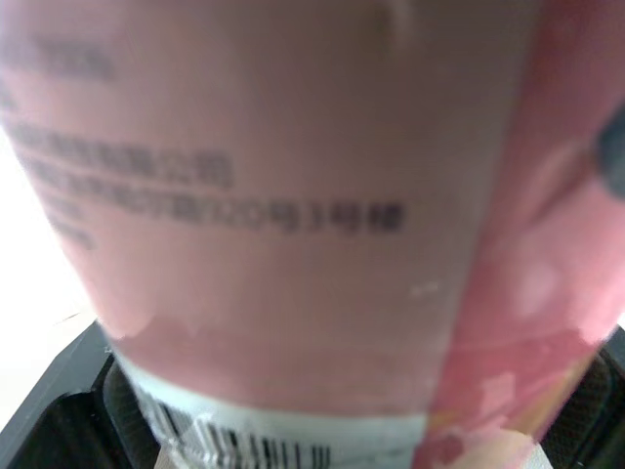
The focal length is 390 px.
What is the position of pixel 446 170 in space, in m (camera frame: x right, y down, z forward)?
(0.013, -0.006, 0.039)

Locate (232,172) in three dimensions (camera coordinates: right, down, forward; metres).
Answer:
(-0.009, -0.006, 0.040)

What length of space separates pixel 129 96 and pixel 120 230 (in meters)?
0.017

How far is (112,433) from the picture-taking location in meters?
0.060

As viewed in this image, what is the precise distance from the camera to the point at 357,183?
39 mm

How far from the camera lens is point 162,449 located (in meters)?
0.069

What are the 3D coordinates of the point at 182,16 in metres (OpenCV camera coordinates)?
(-0.012, -0.020, 0.034)

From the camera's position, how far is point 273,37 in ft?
0.111

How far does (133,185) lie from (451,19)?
37mm

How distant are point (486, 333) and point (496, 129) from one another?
26mm

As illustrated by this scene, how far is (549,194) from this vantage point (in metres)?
0.043

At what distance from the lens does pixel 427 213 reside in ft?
0.133

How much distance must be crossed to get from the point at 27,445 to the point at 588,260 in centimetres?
7.8

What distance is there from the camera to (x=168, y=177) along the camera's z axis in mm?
42

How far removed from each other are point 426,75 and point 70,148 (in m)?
0.040

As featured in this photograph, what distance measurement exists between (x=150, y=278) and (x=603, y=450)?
71 millimetres

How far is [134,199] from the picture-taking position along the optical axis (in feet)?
0.145

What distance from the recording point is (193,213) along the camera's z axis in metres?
0.043
